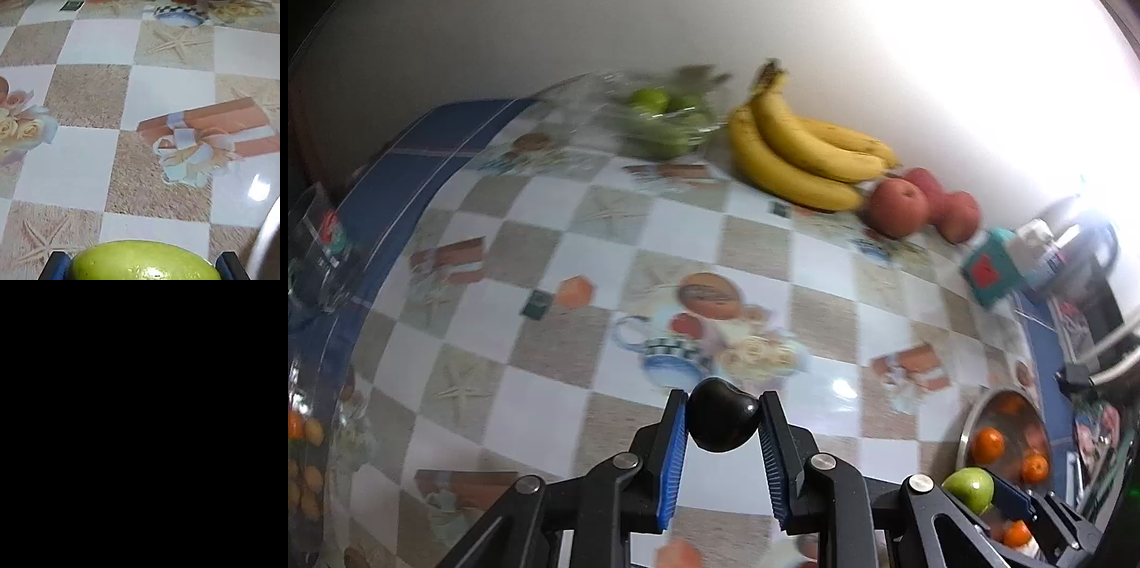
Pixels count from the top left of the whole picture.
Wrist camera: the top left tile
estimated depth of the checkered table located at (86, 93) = 0.24 m
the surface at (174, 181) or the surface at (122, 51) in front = the surface at (174, 181)
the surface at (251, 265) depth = 0.14 m
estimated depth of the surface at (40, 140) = 0.23 m
